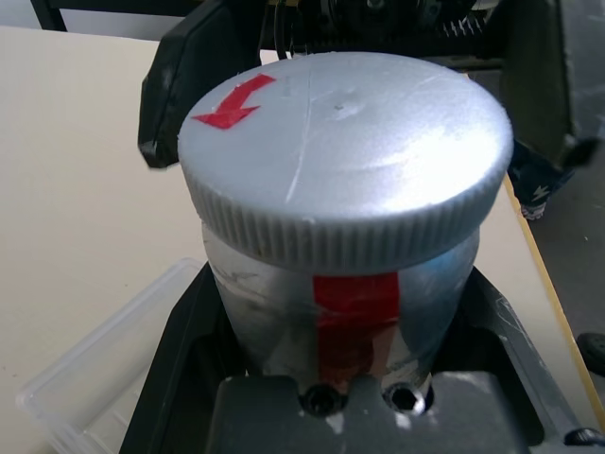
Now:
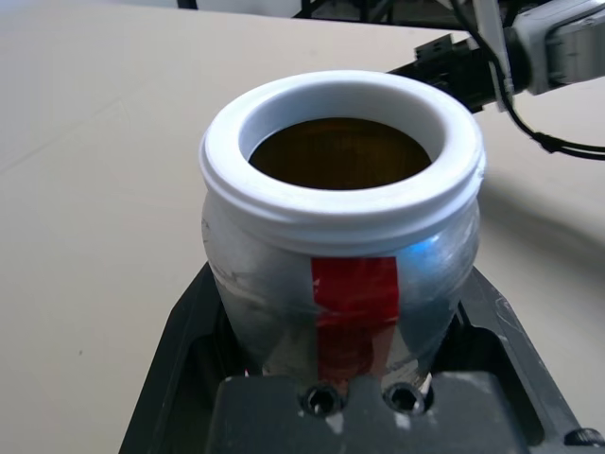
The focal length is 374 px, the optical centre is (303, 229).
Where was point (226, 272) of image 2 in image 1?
on the gripper
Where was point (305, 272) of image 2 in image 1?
moved
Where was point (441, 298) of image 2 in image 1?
on the gripper
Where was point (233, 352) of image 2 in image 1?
on the gripper
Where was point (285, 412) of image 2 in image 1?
on the gripper
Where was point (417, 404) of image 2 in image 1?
on the gripper
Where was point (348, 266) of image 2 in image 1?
moved
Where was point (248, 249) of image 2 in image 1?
moved
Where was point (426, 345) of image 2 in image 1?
on the gripper
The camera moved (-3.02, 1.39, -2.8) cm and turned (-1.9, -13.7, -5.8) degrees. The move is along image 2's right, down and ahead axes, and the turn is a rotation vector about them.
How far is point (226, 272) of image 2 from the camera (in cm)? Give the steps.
Match in image 1: it moves with the camera, so can't triangulate
Estimated depth ≈ 7.1 cm
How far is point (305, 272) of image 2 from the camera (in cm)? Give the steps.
Match in image 1: it moved, so can't triangulate
Estimated depth ≈ 6.2 cm
